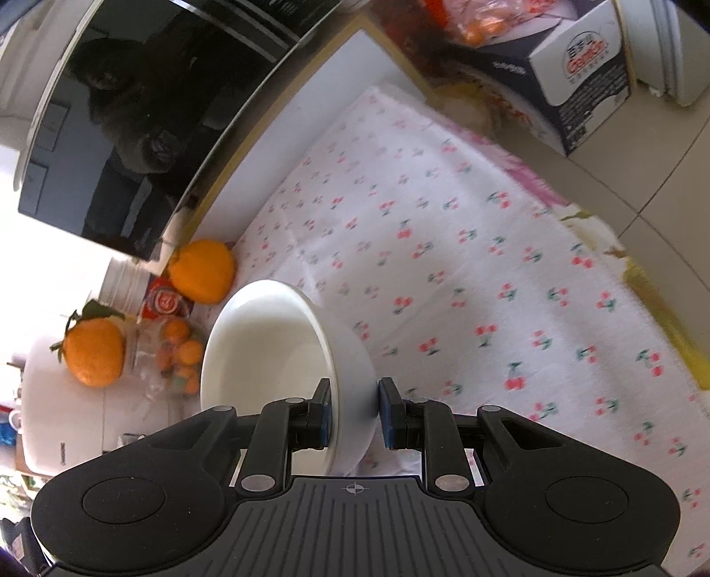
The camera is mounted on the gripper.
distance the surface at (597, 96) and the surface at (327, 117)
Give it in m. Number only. 0.460
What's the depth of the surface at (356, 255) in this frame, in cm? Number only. 29.9
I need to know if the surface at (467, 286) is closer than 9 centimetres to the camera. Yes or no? No.
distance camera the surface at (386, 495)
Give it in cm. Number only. 5.5
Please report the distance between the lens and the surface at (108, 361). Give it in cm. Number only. 33.3
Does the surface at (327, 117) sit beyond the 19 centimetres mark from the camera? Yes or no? Yes.
